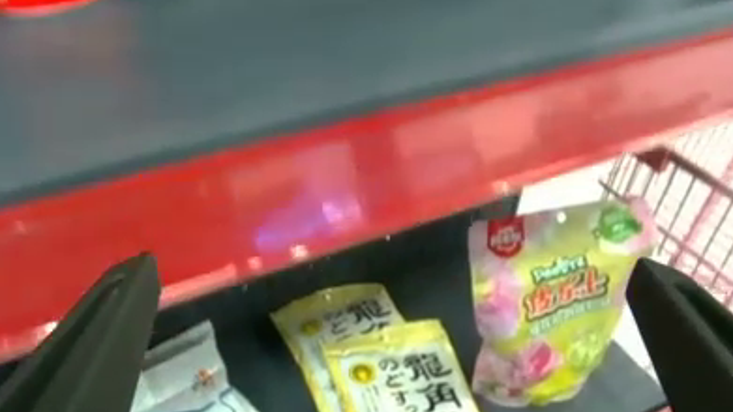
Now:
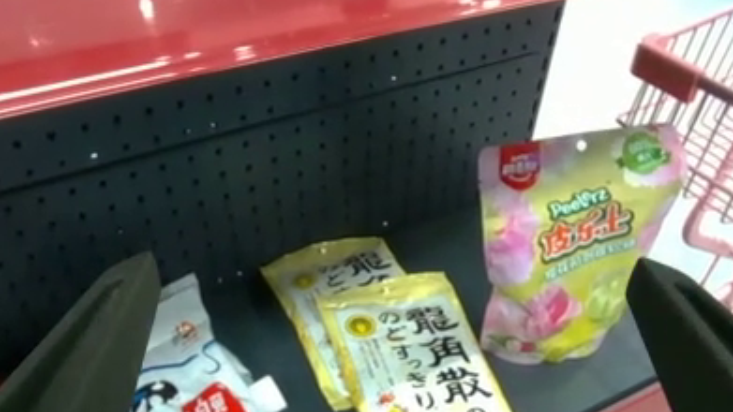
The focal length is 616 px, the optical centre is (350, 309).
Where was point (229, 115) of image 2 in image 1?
hidden
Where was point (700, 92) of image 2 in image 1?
[671, 164]
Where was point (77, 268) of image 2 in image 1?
hidden
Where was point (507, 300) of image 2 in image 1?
[495, 353]
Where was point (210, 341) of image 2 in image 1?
[226, 389]
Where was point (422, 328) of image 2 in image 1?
[418, 375]
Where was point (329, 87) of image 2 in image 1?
hidden
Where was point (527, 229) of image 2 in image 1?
[512, 292]
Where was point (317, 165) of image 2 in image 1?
hidden
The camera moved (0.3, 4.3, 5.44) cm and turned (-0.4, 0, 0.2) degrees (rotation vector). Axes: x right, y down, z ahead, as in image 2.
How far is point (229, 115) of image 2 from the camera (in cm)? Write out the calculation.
Match in image 1: hidden, so can't triangulate
Estimated depth ≈ 51.8 cm
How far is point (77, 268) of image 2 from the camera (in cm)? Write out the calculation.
Match in image 1: hidden, so can't triangulate
Estimated depth ≈ 53.9 cm
